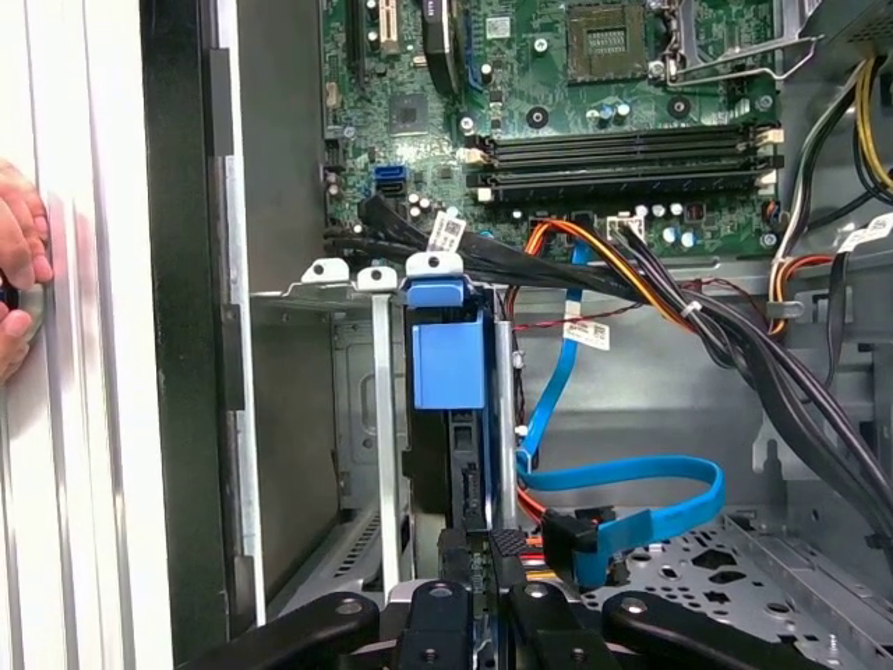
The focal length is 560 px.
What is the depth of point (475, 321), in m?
0.172
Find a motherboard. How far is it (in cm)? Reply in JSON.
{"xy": [504, 115], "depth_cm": 30.6}
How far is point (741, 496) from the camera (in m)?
0.315
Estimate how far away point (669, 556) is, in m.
0.274
